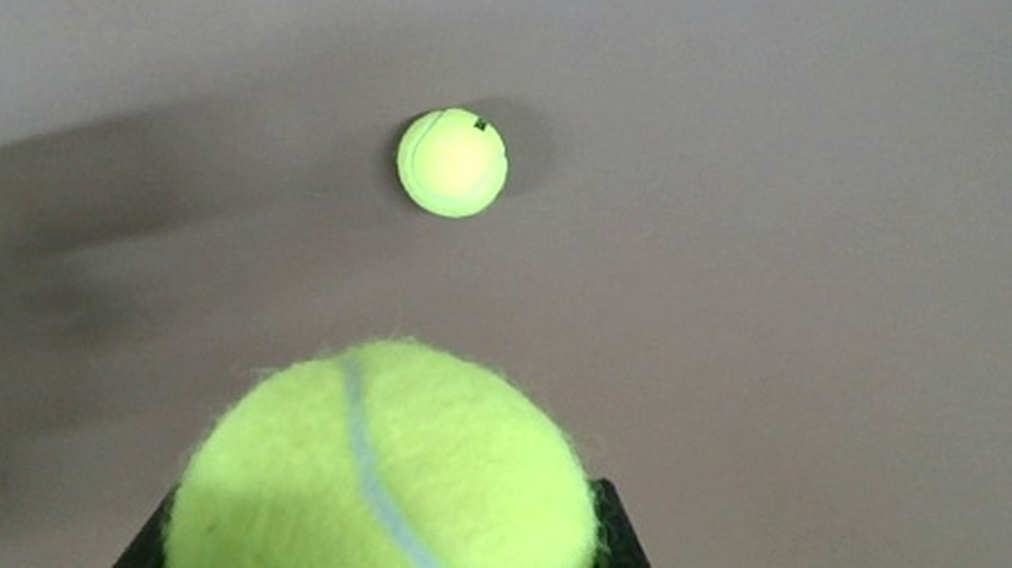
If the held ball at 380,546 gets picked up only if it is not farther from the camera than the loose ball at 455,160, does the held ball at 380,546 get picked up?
yes
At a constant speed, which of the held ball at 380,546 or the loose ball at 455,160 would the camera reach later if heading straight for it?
the loose ball
